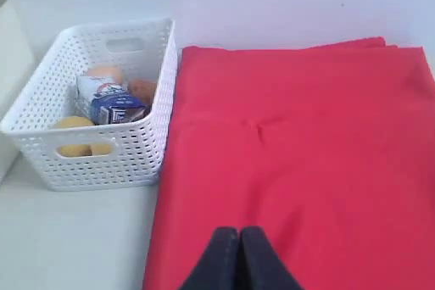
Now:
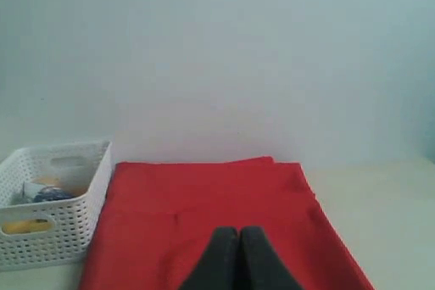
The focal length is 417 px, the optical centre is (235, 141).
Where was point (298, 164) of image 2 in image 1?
[420, 51]
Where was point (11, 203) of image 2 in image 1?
[66, 104]
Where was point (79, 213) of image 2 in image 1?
[144, 136]
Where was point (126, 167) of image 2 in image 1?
[196, 54]
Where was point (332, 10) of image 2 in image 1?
out of view
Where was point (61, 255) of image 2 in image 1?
[130, 178]
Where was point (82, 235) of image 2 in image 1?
[151, 158]
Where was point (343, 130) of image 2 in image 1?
out of view
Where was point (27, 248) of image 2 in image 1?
[90, 170]
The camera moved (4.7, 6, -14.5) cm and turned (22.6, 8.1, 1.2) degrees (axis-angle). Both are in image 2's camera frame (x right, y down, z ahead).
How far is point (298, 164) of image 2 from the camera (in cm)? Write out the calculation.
In image 1: (420, 51)
Lens distortion: small
Corrected for the turn = (420, 51) rotated by (-22.6, -8.1, -1.2) degrees = (351, 215)
Shift in x = 351 - 298 = 53 px
Pixels from centre = 351 - 235 = 116 px
Depth = (focal length · move right - pixels from centre · move ahead) / shift = (417 · 4.7 - 116 · (-14.5)) / 53 = (1959.9 - (-1682)) / 53 = 3641.9 / 53 = 68.7 cm
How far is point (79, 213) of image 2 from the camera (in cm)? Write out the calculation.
In image 1: (144, 136)
Lens distortion: small
Corrected for the turn = (144, 136) rotated by (-22.6, -8.1, -1.2) degrees = (71, 316)
Shift in y = 316 - 213 = 103 px
Pixels from centre = 316 - 141 = 175 px
Depth = (focal length · move down - pixels from centre · move ahead) / shift = (417 · 6 - 175 · (-14.5)) / 103 = (2502 - (-2537.5)) / 103 = 5039.5 / 103 = 48.9 cm
